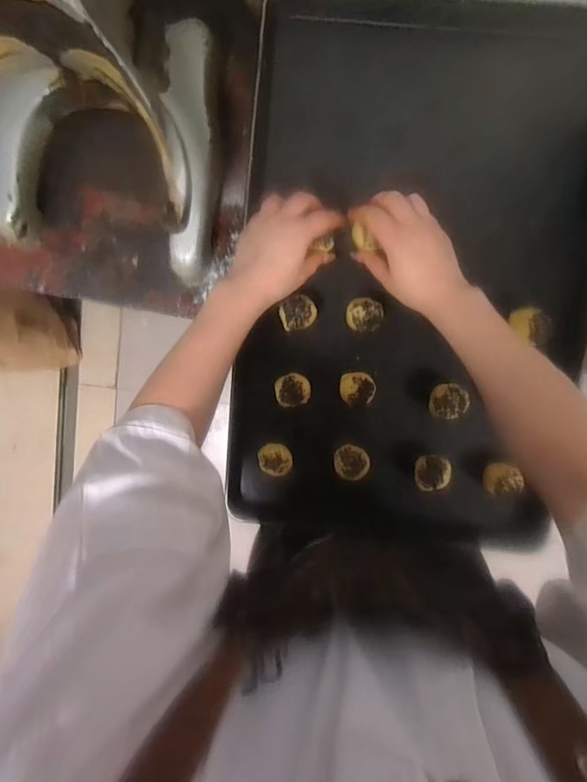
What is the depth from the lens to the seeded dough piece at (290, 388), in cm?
52.1
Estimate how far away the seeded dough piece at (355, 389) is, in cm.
51.7
